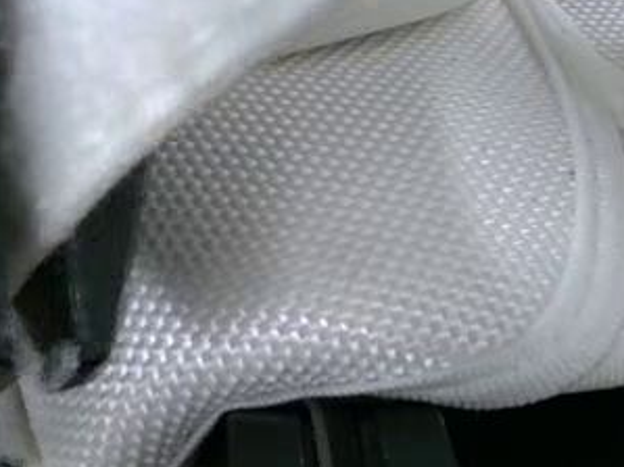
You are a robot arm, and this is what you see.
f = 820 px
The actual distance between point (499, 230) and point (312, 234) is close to 1.8 centimetres.
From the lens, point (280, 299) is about 7.3 centimetres away.
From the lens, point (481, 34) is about 10.6 centimetres away.
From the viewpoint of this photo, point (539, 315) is 7.8 centimetres away.
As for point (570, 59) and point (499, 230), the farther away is point (570, 59).
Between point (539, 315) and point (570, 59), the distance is 4.4 centimetres.
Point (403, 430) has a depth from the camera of 7.0 centimetres.
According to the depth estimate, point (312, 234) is 7.7 centimetres from the camera.
